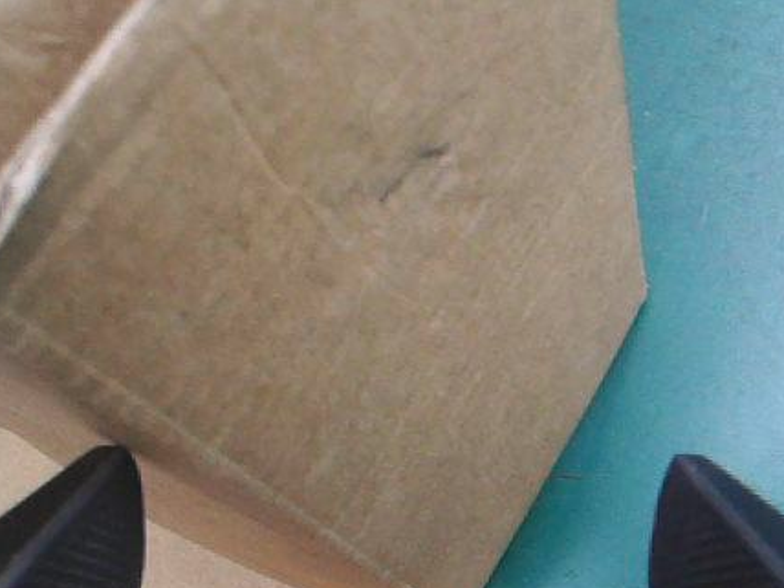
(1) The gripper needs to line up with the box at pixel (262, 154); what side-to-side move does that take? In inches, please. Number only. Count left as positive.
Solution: +0.6
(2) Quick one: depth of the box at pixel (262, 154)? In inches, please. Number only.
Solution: 4.0
